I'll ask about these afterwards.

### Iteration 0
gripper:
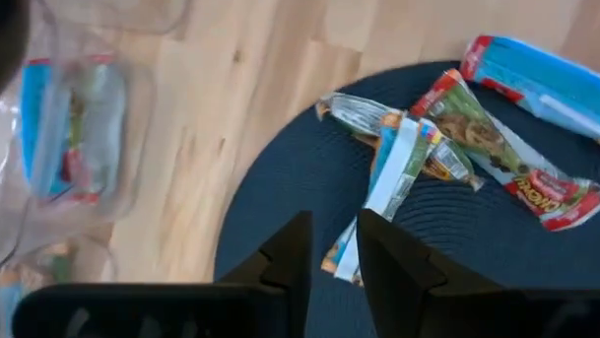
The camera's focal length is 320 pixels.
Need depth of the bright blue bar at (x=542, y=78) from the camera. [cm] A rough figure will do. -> 21
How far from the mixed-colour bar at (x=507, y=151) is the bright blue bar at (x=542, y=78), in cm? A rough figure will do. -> 5

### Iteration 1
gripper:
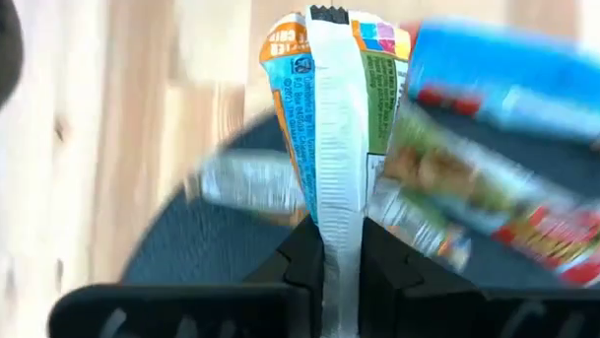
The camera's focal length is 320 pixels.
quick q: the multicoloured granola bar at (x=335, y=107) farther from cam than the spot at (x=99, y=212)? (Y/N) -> N

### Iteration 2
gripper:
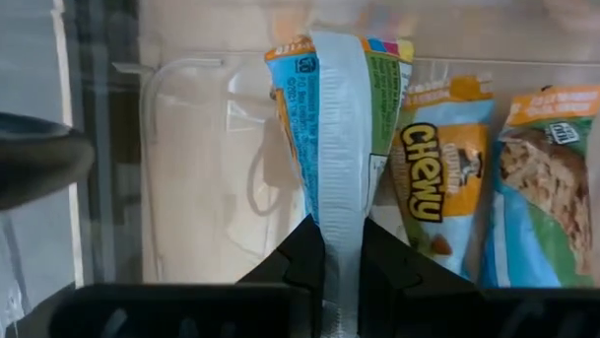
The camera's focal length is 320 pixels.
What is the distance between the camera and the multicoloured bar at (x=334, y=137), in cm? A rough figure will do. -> 8
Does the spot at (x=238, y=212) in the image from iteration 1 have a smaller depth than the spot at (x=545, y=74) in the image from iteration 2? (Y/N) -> N
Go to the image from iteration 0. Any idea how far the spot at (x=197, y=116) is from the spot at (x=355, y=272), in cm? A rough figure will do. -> 19
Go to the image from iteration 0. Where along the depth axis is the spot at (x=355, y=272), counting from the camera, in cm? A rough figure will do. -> 25
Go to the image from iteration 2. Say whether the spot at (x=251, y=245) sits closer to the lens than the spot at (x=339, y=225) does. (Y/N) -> N
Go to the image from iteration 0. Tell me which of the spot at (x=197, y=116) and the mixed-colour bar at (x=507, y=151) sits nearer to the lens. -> mixed-colour bar at (x=507, y=151)
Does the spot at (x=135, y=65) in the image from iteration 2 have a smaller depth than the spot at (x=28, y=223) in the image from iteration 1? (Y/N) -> Y
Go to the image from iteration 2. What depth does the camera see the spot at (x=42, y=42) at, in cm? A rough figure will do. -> 15
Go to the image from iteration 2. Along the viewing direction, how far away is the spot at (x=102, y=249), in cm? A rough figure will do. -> 16
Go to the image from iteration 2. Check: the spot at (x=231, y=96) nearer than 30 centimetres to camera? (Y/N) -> Y
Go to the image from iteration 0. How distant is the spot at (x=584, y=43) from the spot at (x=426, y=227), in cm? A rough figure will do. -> 17
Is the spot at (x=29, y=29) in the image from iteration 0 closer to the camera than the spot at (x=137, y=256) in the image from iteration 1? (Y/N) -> N
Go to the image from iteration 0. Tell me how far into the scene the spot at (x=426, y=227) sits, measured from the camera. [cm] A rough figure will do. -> 24
